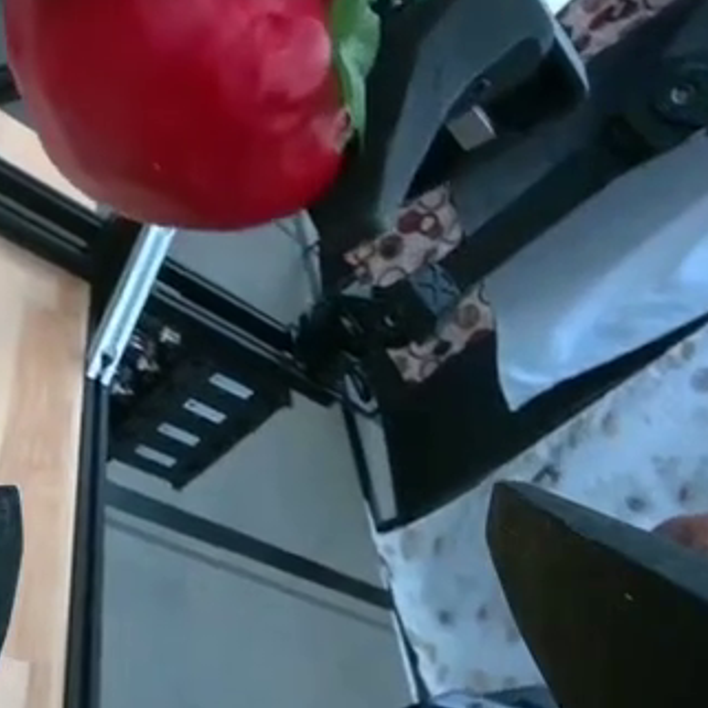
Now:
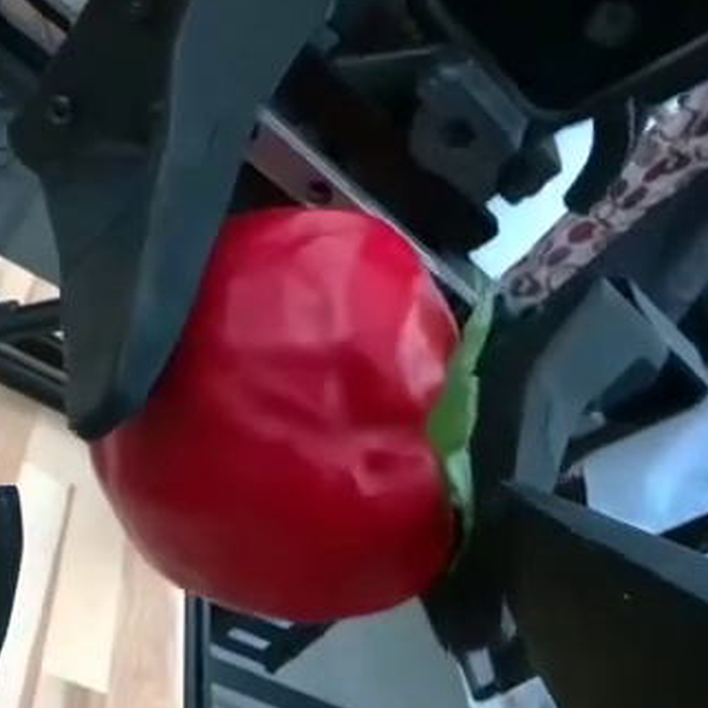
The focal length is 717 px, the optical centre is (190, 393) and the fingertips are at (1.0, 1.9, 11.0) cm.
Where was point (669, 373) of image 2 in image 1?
[551, 63]
